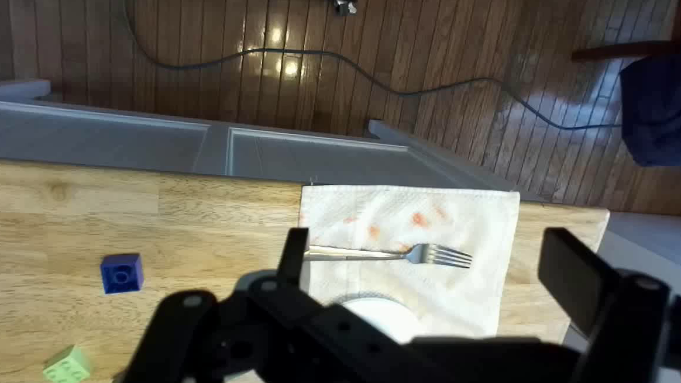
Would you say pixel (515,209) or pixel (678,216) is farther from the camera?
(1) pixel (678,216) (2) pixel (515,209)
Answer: (1)
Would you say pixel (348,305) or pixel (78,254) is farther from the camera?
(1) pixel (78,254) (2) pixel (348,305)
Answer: (2)
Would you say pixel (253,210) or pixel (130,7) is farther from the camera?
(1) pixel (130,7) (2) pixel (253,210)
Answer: (1)
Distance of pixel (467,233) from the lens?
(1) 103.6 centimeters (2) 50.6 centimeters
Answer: (2)
